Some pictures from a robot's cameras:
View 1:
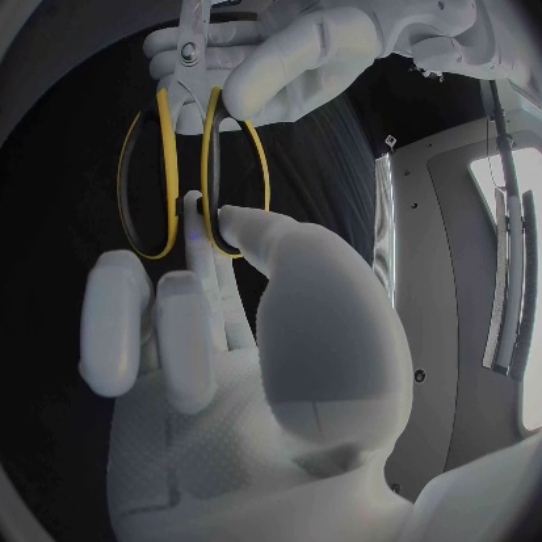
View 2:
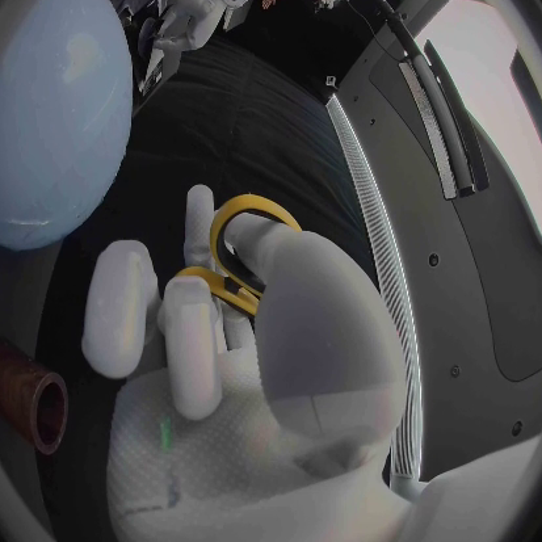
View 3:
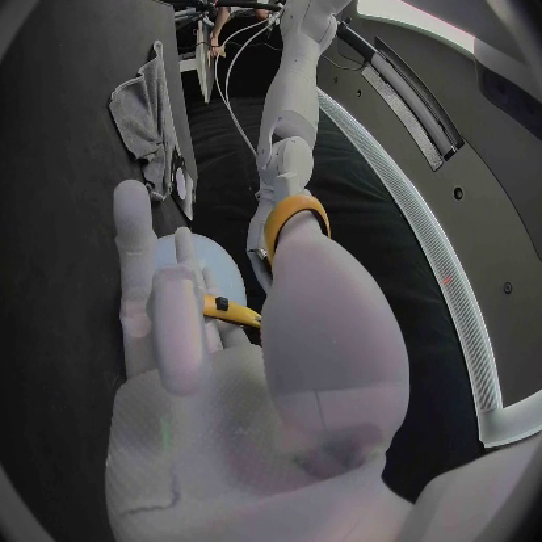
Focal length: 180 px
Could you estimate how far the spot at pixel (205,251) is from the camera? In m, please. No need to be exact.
0.2
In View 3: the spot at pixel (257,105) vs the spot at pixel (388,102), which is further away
spot at pixel (257,105)
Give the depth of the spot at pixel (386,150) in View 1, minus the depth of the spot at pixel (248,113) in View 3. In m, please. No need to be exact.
0.3
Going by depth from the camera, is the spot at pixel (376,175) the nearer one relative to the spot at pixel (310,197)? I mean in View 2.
Nope.
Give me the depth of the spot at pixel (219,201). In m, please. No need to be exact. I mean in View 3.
1.1
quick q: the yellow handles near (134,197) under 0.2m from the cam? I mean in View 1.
Nope.
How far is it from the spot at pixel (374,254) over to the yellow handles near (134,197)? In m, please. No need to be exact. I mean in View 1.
1.9
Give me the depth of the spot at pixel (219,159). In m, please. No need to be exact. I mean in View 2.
0.8
